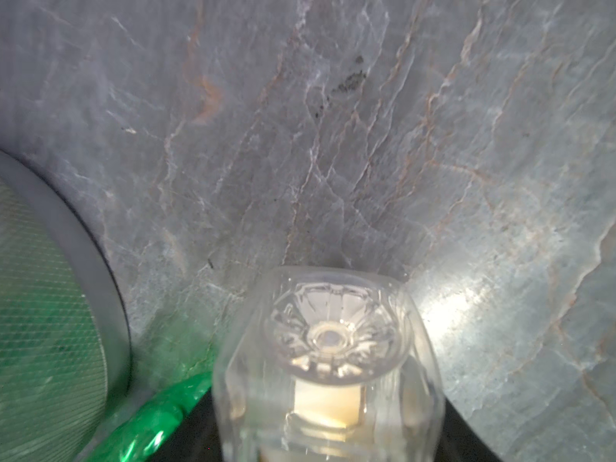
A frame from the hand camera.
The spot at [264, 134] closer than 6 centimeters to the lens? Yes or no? No
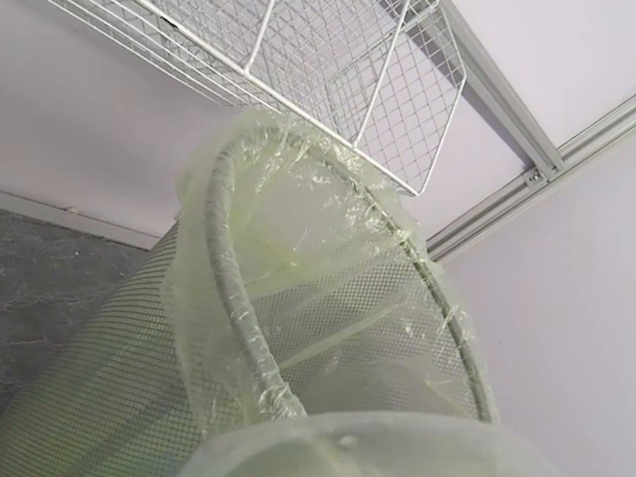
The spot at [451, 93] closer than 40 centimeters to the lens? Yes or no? No
